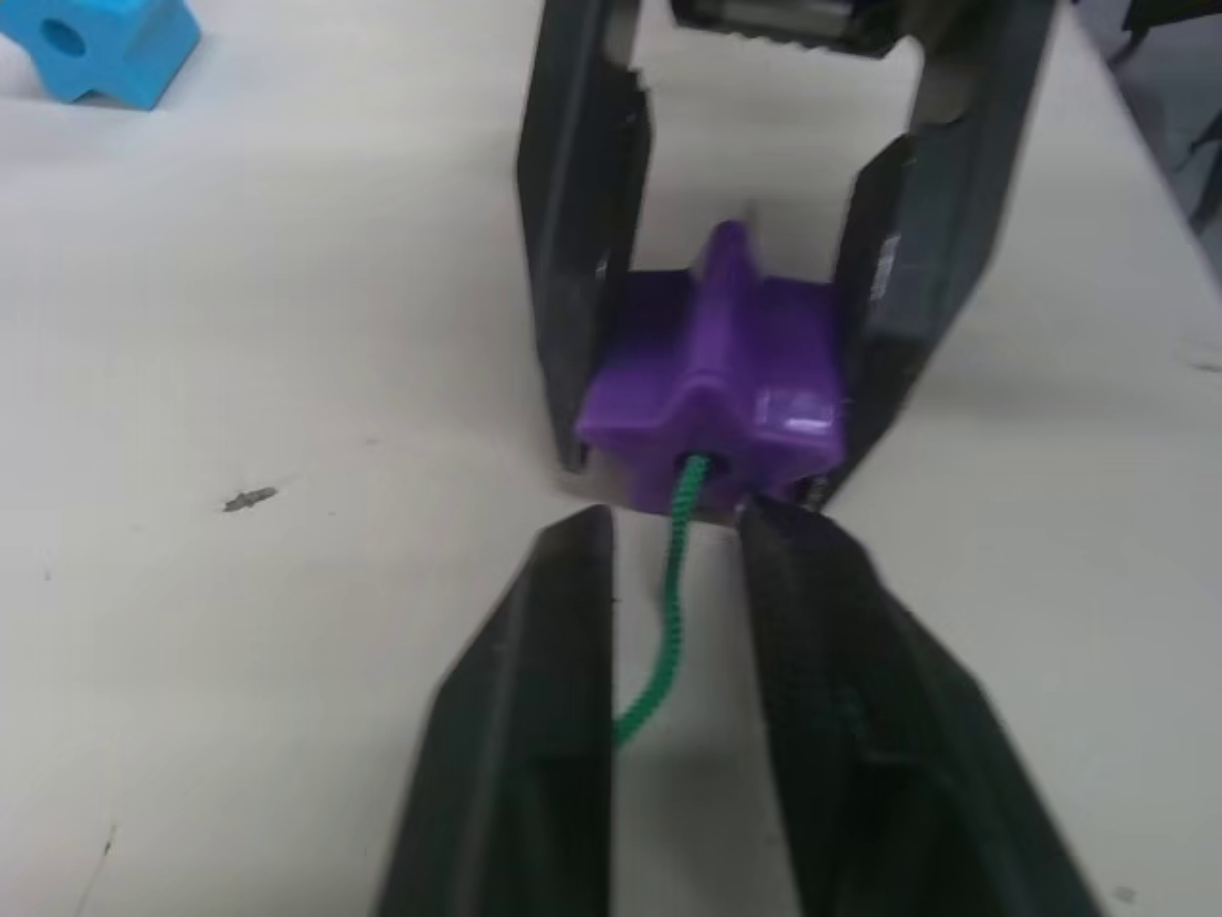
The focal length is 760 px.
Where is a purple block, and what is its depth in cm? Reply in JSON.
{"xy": [718, 367], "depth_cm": 8.4}
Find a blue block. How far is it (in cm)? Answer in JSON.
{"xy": [121, 48], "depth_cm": 14.9}
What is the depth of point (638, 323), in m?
0.101
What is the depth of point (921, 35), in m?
0.102
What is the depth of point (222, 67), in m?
0.173
